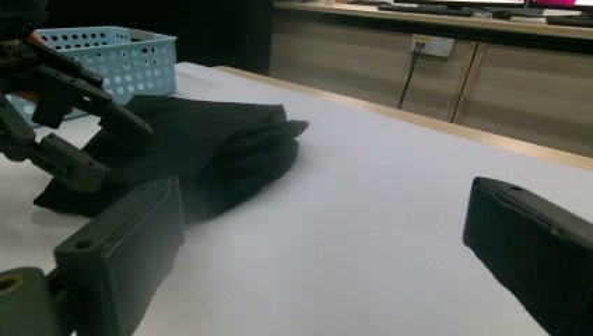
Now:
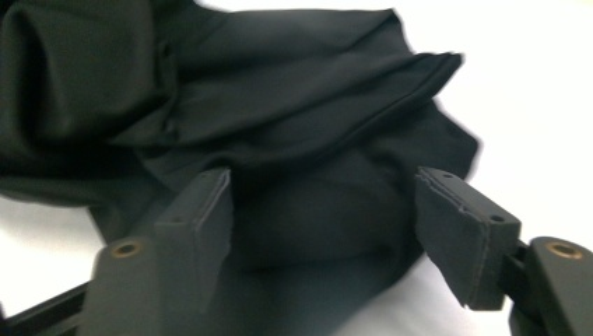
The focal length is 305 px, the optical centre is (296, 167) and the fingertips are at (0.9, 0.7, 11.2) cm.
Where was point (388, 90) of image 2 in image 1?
[274, 132]
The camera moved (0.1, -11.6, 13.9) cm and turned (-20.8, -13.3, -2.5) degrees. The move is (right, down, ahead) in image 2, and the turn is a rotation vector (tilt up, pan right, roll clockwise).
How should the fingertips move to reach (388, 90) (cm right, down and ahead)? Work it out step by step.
In image 1: (274, 132)
Lens distortion: small
Without the rotation = (274, 132) rotated by (20.8, 13.3, 2.5) degrees = (352, 8)
Shift in y = 8 - 90 = -82 px
Pixels from centre = 8 - 167 = -159 px
Depth = (focal length · move down - pixels from centre · move ahead) / shift = (305 · (-11.6) - (-159) · 13.9) / (-82) = (-3538 - (-2210.1)) / (-82) = -1327.9 / (-82) = 16.2 cm
Right of the camera = (x - centre x) · depth / focal length = (388 - 296) · 16.2 / 305 = 4.9 cm
Down from the camera = (y - centre y) · depth / focal length = (90 - 167) · 16.2 / 305 = -4.1 cm
From the fingertips = (right, down, depth) - fingertips = (4.9, -4.1, 16.2) - (0.9, 0.7, 11.2) = (4.0, -4.8, 5.0) cm
Between the fingers? no
